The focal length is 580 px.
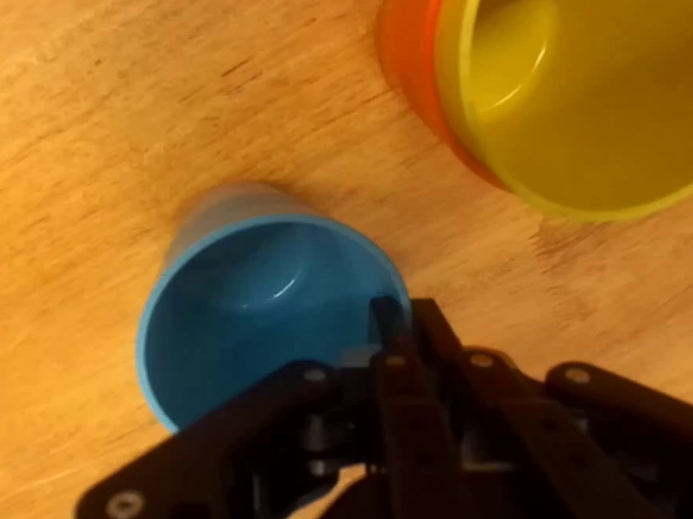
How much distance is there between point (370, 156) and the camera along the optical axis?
9.11 inches

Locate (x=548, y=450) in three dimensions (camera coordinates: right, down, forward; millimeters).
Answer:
(32, 30, 94)

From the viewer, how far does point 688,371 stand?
1.005 ft

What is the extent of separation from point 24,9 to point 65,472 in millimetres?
200

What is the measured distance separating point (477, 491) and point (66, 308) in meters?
0.194

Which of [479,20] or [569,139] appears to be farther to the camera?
[479,20]

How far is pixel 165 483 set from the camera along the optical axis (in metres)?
0.087

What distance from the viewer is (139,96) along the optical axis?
0.673 ft

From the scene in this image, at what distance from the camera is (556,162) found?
0.557ft

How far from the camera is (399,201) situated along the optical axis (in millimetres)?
241

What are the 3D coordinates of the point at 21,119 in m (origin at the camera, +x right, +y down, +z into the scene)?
(-0.117, -0.051, 0.200)

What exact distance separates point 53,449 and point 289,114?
18.6 centimetres

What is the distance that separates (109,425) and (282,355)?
10.3 cm

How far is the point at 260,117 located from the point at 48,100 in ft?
0.250

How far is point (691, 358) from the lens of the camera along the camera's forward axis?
0.303 m

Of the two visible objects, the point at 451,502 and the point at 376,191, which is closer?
the point at 451,502

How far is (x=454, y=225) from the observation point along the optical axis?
0.250m

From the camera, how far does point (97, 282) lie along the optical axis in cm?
22.8

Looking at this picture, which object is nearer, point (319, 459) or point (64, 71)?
point (319, 459)

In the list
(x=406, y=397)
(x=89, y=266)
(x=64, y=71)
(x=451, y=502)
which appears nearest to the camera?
(x=451, y=502)

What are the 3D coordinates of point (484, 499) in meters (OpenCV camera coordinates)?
(0.021, 0.037, 0.090)

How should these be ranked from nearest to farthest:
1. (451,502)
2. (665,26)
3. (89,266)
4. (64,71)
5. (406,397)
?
(451,502) < (406,397) < (665,26) < (64,71) < (89,266)

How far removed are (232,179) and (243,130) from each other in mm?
20
